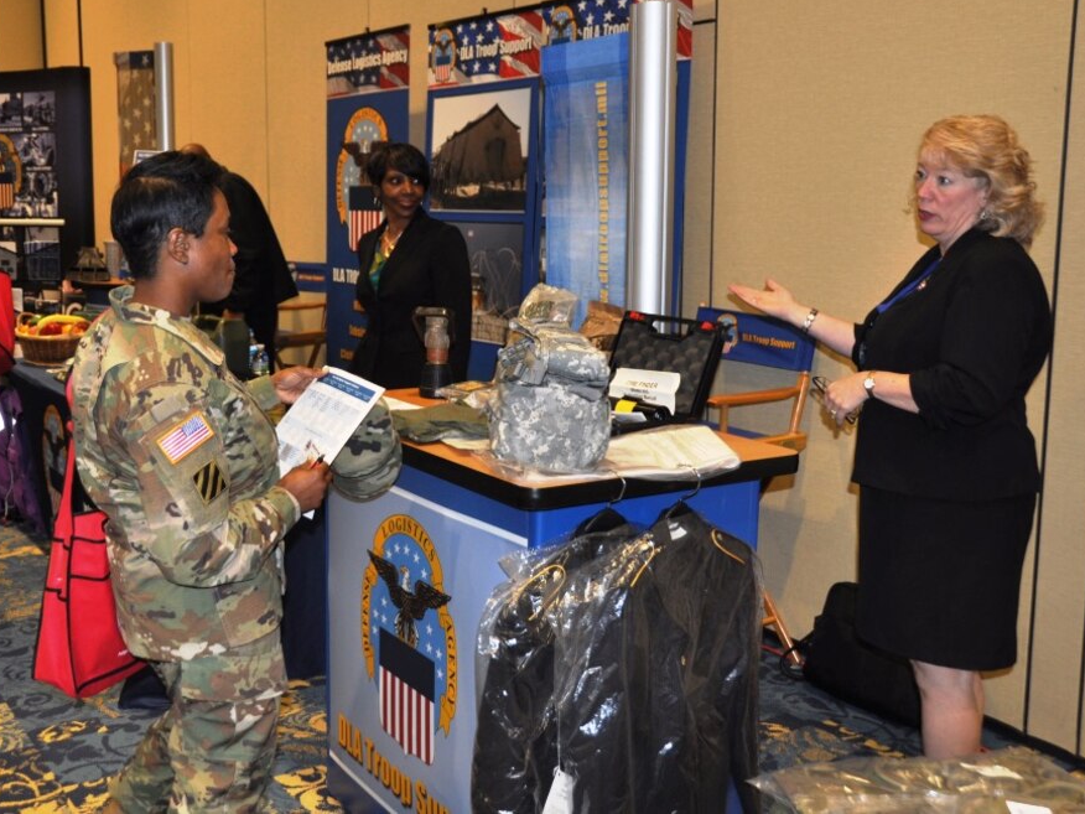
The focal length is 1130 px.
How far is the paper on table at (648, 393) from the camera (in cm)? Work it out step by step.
Endpoints: (611, 378), (676, 394)
Real size ≈ 15.6 cm
Size in the image = √((676 - 611)² + (394 - 378)²) = 67 px
Depth = focal length · real size / size in the image = 1130 · 15.6 / 67 = 263.1 cm
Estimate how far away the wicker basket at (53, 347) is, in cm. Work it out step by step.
Endpoints: (16, 341), (79, 342)
Real size ≈ 25.0 cm
Size in the image = √((79 - 16)² + (342 - 341)²) = 63 px
Depth = focal length · real size / size in the image = 1130 · 25.0 / 63 = 448.4 cm
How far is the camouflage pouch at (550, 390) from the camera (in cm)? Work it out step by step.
Endpoints: (550, 326), (550, 474)
Real size ≈ 26.2 cm
Size in the image = 474 - 326 = 148 px
Depth = focal length · real size / size in the image = 1130 · 26.2 / 148 = 200.0 cm
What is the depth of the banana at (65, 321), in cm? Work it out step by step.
Endpoints: (36, 320), (89, 322)
Real size ≈ 21.5 cm
Size in the image = √((89 - 36)² + (322 - 320)²) = 53 px
Depth = focal length · real size / size in the image = 1130 · 21.5 / 53 = 458.4 cm
